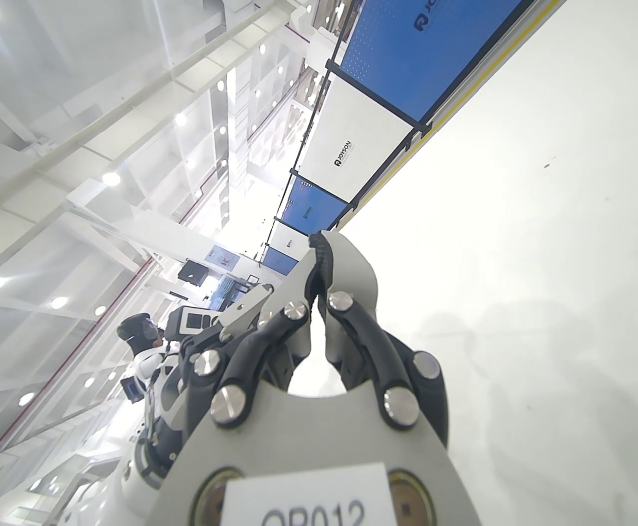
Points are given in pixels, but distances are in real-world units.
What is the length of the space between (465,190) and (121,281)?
9.60 m

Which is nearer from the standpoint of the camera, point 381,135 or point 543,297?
point 543,297

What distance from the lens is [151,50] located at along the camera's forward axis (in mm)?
5541

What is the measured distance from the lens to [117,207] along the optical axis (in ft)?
15.70

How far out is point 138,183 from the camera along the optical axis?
5.99 metres

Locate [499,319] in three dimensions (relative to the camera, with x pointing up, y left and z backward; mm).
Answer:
(-44, -113, -144)

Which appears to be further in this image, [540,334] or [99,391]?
[99,391]

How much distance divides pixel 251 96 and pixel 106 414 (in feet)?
38.21

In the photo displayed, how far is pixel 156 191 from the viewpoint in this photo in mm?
6534

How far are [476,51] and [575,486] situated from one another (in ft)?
8.12

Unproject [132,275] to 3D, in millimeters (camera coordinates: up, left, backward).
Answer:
(-827, 6298, -7286)

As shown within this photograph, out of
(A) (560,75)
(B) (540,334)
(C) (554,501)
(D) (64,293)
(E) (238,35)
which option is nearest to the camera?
(C) (554,501)

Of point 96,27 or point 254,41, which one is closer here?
point 96,27

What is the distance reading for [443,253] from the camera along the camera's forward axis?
221 mm

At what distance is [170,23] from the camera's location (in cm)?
560.1

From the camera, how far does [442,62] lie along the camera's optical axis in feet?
5.82

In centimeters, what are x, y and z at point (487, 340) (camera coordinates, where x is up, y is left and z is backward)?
(-5.8, -10.6, -14.5)

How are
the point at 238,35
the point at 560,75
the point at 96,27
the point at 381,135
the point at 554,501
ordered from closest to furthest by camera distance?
the point at 554,501
the point at 560,75
the point at 381,135
the point at 96,27
the point at 238,35

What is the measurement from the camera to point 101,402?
7.18m

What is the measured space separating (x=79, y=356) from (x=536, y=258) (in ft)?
32.16

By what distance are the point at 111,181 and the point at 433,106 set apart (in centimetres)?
676.4

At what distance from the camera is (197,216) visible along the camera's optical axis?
25.351 feet

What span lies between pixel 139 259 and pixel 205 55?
6524mm
